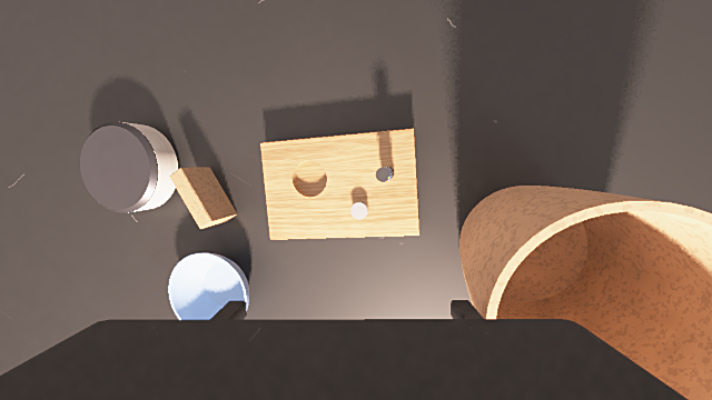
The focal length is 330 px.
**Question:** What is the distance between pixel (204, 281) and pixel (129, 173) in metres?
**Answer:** 0.124

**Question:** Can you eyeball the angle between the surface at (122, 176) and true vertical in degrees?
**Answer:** 90

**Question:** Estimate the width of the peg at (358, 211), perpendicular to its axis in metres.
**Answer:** 0.014

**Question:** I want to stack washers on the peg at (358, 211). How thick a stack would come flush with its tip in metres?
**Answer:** 0.009

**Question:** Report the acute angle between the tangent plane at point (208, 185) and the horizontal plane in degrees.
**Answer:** 90

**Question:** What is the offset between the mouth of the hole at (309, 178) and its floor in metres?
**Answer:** 0.009

